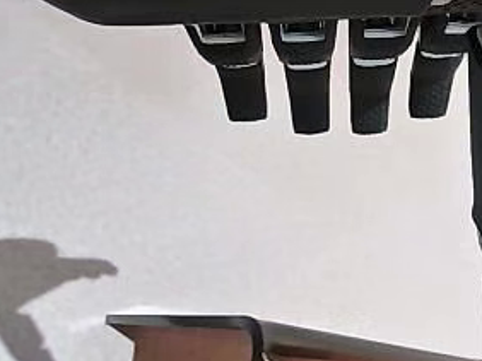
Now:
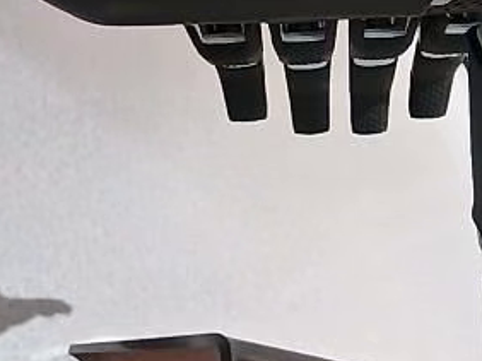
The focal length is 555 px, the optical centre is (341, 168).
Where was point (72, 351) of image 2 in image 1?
[109, 321]
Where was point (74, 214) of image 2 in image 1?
[105, 184]
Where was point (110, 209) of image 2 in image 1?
[141, 179]
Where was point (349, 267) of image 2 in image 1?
[384, 233]
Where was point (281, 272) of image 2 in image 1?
[315, 240]
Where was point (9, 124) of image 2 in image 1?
[37, 93]
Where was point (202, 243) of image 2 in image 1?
[235, 212]
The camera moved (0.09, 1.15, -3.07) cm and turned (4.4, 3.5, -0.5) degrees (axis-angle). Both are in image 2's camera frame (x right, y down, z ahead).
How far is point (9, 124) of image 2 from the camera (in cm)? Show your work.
Same point in image 1: (37, 93)
Lens distortion: small
With the camera's turn undone = (37, 93) rotated by (-4.4, -3.5, 0.5) degrees = (-6, 131)
Shift in x = -6 - 9 = -15 px
Pixels from centre = -6 - 341 = -347 px
Depth = (focal length × move right - pixels from centre × move ahead) / shift = (555 × 0.09 - (-347) × (-3.07)) / (-15) = (49.95 - 1065.29) / (-15) = -1015.34 / (-15) = 67.7 cm
